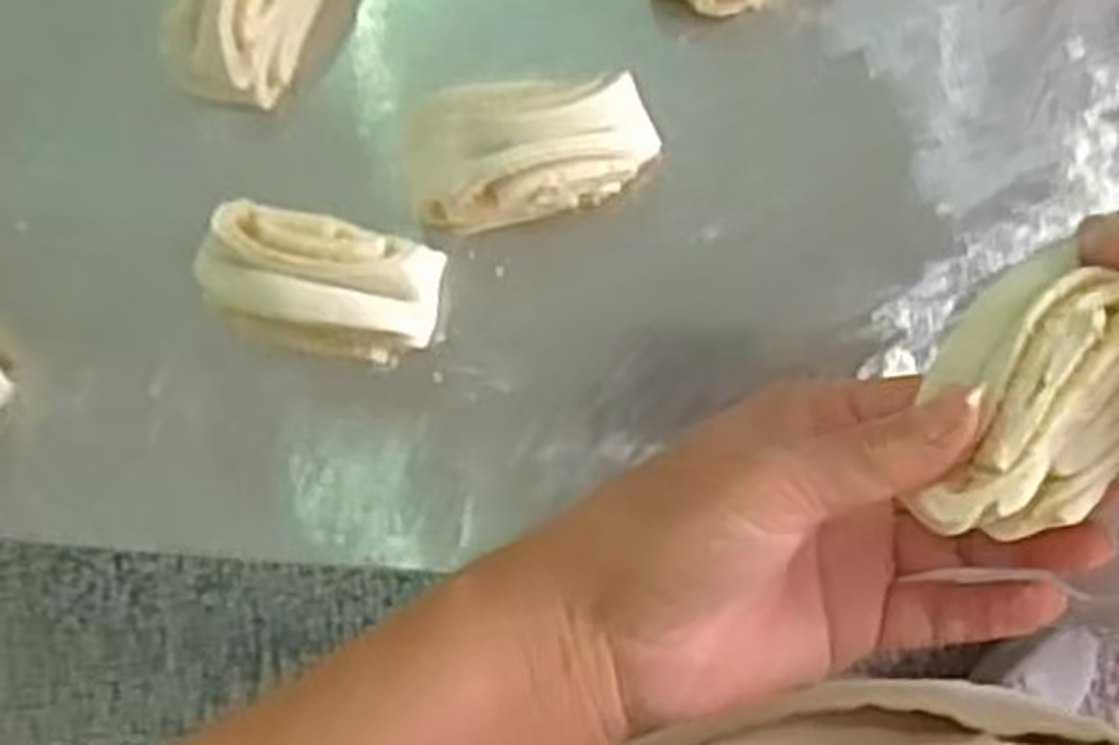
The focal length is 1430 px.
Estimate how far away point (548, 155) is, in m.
0.54
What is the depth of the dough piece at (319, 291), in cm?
56.0
